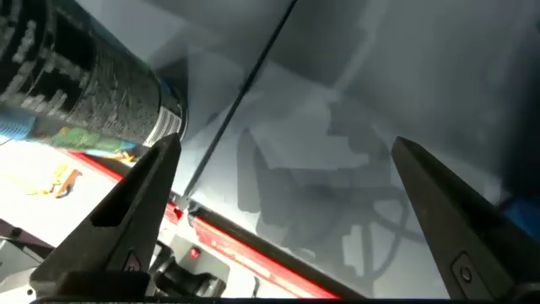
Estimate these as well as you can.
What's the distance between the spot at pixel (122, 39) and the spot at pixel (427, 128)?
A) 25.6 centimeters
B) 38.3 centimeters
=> A)
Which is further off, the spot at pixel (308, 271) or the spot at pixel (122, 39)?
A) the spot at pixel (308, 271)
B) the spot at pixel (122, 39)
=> B)
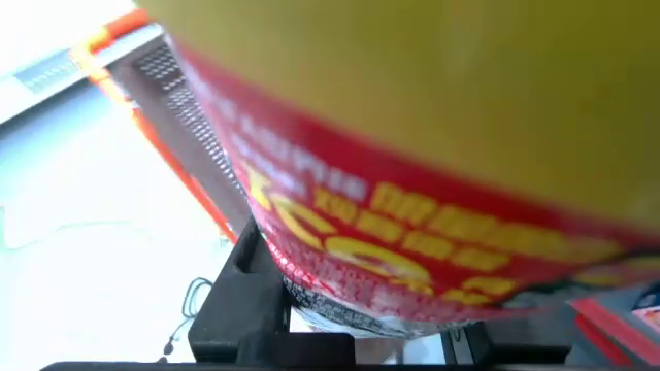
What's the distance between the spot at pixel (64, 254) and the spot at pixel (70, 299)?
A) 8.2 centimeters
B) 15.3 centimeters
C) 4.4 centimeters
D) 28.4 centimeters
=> B)
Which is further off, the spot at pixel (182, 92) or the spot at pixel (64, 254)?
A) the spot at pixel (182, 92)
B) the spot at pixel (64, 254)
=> B)
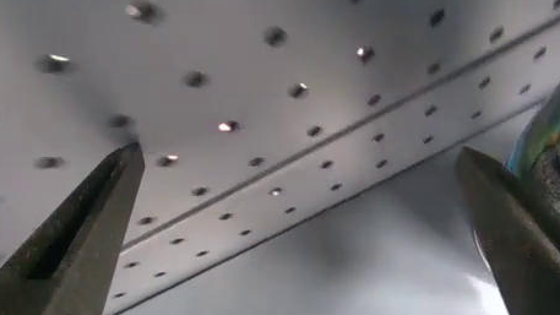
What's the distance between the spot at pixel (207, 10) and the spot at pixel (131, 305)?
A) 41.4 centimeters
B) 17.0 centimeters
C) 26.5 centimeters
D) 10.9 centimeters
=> B)
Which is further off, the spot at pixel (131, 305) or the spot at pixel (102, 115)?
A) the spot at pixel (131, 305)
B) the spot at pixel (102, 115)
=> A)
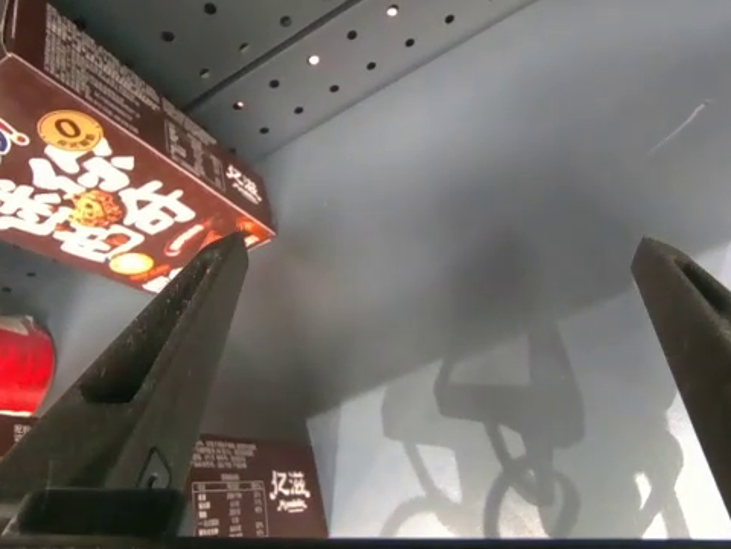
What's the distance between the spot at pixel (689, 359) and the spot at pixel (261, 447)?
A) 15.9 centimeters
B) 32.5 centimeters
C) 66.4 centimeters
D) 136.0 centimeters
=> A)
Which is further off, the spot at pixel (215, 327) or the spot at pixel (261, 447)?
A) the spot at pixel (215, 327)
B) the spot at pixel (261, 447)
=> B)
